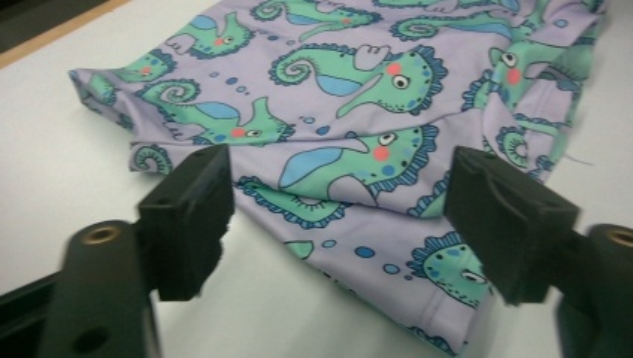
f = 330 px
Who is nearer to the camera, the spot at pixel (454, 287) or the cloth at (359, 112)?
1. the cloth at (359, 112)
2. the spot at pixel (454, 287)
2
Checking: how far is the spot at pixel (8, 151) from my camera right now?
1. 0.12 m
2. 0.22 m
2
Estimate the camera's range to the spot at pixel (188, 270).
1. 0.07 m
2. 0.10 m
1
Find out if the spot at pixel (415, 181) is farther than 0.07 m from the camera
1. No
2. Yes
2
